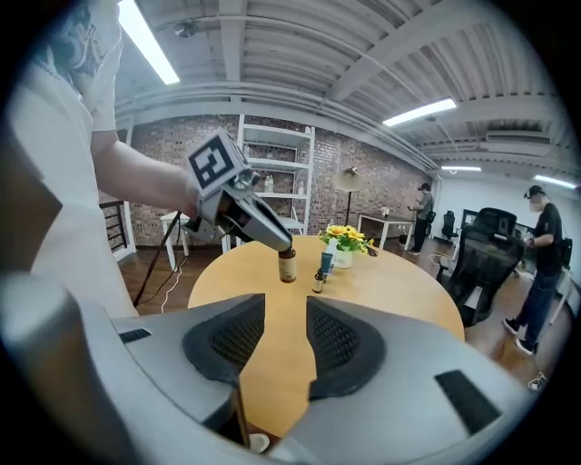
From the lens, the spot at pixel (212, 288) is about 1.3 feet away.
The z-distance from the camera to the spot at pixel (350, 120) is 6.7 feet.
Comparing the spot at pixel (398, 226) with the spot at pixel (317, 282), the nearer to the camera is the spot at pixel (317, 282).
